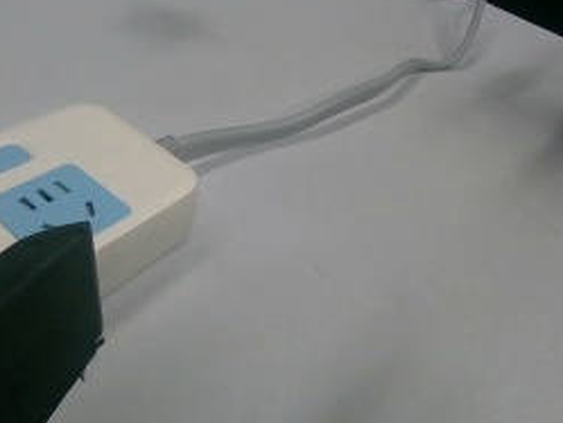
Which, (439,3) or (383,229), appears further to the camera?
(439,3)

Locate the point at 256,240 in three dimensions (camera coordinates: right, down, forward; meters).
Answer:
(-0.011, 0.013, 0.214)

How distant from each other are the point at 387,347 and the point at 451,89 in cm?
24.1

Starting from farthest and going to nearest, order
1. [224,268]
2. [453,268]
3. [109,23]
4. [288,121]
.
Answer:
[109,23] → [288,121] → [453,268] → [224,268]

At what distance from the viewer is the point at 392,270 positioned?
0.219m

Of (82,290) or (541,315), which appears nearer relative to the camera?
(82,290)

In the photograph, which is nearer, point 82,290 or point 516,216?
point 82,290

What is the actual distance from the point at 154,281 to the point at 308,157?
0.374ft

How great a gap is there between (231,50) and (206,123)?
0.088 meters

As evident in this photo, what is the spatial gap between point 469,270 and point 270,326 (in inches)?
4.08

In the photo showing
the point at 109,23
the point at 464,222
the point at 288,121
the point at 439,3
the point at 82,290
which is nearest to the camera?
the point at 82,290

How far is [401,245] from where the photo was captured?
0.232 metres

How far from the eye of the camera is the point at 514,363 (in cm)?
19.6

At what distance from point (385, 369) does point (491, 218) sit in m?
0.123

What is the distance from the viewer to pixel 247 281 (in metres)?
0.198

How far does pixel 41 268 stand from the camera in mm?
70

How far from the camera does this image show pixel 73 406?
150 mm

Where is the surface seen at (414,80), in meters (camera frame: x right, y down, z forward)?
(0.099, -0.097, 0.361)

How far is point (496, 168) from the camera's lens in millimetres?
299

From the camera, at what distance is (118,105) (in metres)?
0.262

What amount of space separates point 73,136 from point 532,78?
377mm

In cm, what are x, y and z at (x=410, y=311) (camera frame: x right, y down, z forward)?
(5.4, 4.2, 20.5)

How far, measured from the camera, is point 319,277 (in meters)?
0.207
